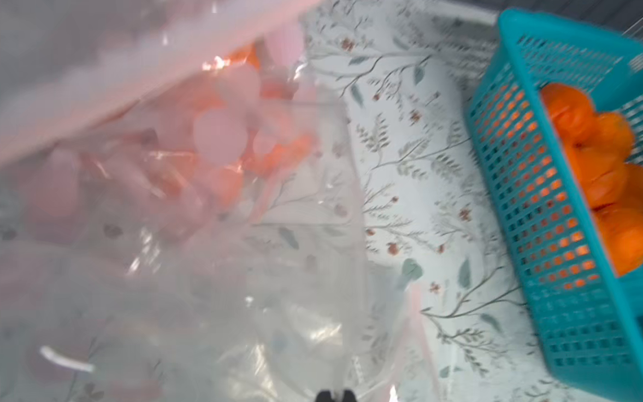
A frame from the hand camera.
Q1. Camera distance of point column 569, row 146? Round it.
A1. roughly 35 cm

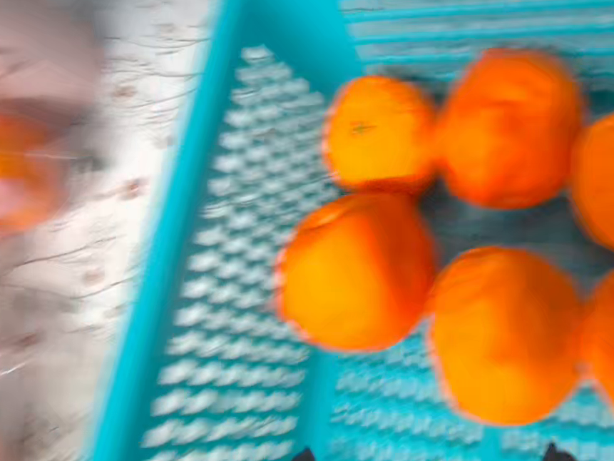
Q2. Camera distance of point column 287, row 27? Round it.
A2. roughly 26 cm

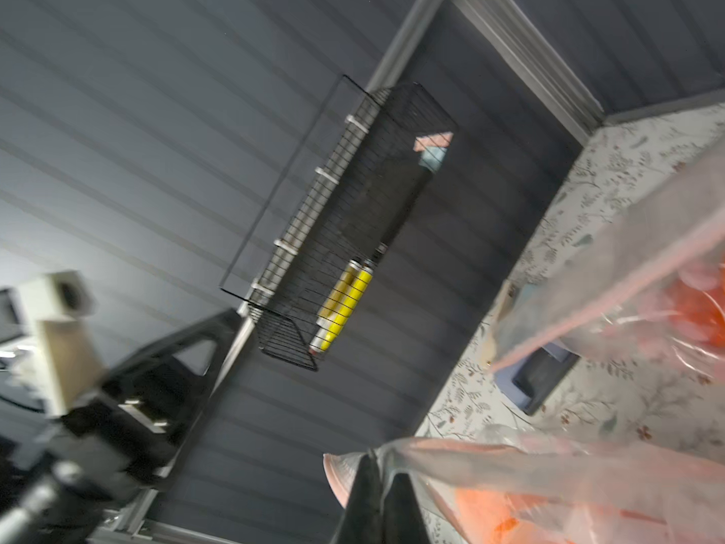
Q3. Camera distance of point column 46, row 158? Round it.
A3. roughly 49 cm

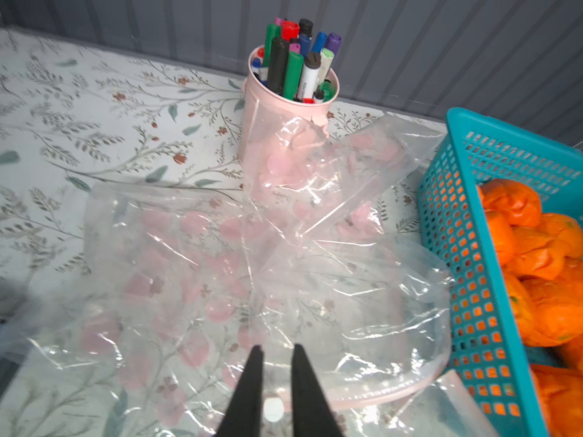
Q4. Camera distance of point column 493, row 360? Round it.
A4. roughly 20 cm

